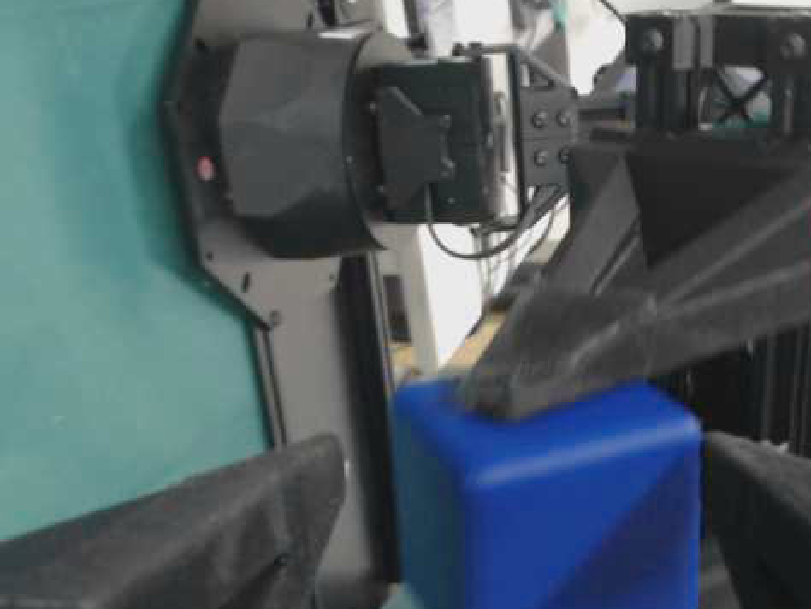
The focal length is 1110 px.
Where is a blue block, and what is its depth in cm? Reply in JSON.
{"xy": [550, 526], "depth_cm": 16.3}
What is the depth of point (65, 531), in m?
0.107
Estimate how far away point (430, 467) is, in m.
0.168
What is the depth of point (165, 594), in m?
0.100
